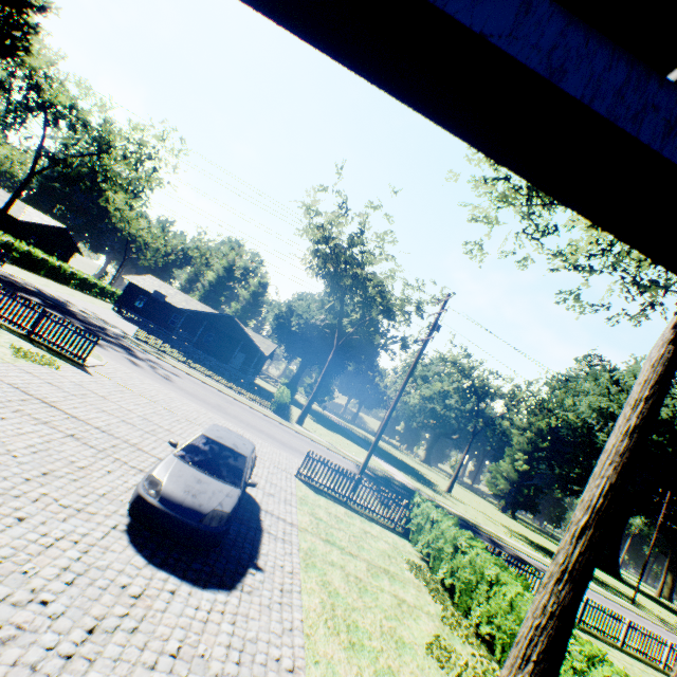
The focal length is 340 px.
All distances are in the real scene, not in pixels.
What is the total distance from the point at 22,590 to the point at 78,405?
7.20 m

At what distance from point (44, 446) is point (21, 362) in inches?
227

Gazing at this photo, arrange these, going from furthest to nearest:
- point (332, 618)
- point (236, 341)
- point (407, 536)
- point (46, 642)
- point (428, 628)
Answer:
point (236, 341)
point (407, 536)
point (428, 628)
point (332, 618)
point (46, 642)

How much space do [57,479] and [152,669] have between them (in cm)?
406

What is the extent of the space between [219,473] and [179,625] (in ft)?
9.53

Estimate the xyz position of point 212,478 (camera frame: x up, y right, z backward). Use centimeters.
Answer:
(-294, -265, -711)

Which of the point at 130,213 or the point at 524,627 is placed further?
the point at 130,213

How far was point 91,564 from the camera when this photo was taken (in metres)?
4.93

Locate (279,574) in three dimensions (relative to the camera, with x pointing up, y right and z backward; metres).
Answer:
(-4.99, -1.24, -7.14)

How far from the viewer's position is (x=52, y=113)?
3344cm

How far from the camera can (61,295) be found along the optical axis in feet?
105

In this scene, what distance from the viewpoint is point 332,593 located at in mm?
7508

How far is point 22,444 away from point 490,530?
115 feet

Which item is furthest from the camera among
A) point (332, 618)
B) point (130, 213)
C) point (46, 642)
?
point (130, 213)

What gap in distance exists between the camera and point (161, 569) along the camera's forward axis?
18.2ft

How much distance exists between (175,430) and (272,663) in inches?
360

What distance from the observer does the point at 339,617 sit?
6.82 meters

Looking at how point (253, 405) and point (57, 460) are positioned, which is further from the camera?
point (253, 405)

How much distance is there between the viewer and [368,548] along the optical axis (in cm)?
1124

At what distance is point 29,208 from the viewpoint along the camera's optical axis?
44969 millimetres

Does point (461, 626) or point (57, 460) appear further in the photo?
point (461, 626)

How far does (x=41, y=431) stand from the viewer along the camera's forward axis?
7648mm

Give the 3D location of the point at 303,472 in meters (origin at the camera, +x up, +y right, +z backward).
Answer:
(-5.91, -1.56, -14.95)
